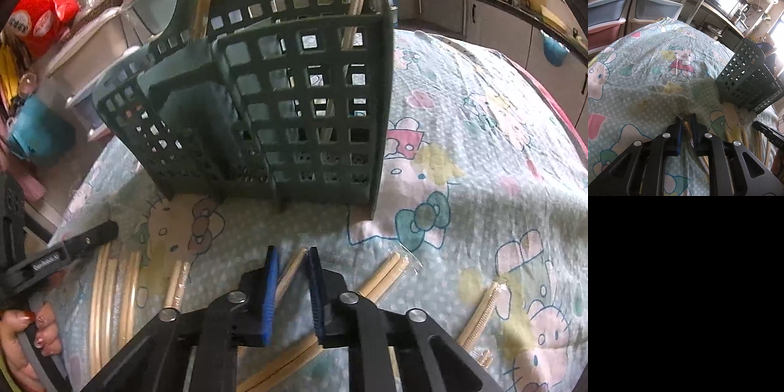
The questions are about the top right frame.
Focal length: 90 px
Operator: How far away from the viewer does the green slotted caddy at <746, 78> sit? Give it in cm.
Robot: The green slotted caddy at <746, 78> sits about 11.9 centimeters away.
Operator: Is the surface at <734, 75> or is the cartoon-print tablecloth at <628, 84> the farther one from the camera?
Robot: I'd go with the surface at <734, 75>.
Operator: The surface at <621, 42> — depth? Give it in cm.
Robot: Maybe 13.7 centimeters.
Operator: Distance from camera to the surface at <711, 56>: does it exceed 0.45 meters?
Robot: nope
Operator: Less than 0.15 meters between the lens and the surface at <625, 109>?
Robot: yep
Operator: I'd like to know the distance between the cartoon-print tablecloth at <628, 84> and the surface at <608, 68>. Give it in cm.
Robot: Around 5.2 centimeters.
